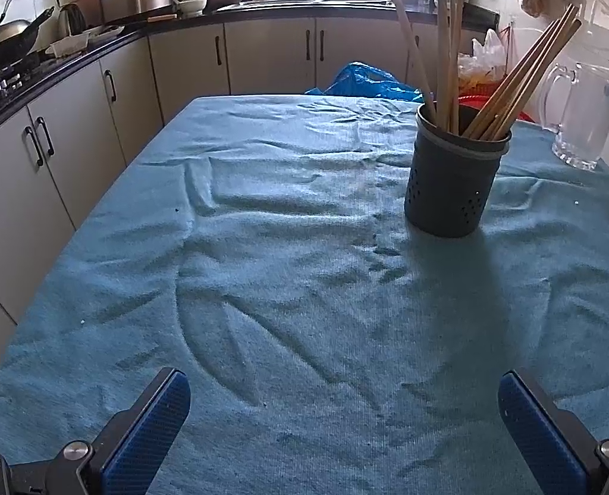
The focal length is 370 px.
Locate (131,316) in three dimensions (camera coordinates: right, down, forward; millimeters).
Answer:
(-136, 52, 259)

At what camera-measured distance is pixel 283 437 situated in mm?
192

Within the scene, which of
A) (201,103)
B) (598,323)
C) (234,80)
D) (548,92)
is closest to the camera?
(598,323)

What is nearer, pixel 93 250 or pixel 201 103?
pixel 93 250

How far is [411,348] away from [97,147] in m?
1.291

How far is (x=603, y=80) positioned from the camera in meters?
0.334

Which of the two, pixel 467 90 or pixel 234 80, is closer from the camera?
pixel 467 90

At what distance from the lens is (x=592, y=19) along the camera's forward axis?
0.530 meters

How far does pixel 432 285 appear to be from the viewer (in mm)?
274

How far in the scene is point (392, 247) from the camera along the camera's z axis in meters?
0.305

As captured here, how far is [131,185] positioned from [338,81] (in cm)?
71.9

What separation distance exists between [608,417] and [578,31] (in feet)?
3.004

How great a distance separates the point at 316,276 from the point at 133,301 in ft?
0.489

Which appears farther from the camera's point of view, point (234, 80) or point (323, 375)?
point (234, 80)

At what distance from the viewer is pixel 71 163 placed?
3.267ft

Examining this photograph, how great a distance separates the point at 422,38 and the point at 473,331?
1349 millimetres

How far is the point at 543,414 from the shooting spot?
0.242 feet

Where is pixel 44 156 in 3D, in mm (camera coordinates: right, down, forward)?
(-780, -276, 862)

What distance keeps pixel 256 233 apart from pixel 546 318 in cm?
25.8

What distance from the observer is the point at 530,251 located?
29.9 centimetres

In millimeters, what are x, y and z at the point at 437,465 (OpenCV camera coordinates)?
(73, 125, 172)

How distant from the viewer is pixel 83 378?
217 millimetres

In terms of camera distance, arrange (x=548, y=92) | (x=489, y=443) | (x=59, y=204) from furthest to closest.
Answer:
(x=59, y=204)
(x=548, y=92)
(x=489, y=443)
